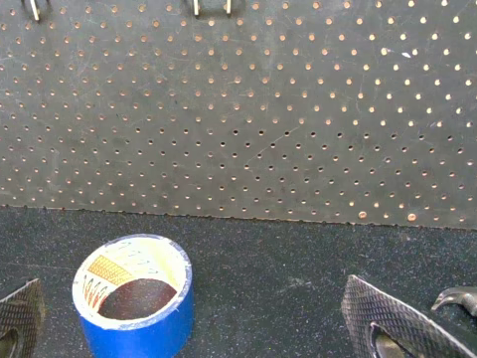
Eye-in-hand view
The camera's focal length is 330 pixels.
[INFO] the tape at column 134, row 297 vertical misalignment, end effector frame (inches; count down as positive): +5.9
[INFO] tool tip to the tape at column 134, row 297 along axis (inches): 5.0
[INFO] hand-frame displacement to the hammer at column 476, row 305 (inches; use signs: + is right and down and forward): [+8.6, +5.2, +4.3]
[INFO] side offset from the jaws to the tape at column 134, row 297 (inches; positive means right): -2.2
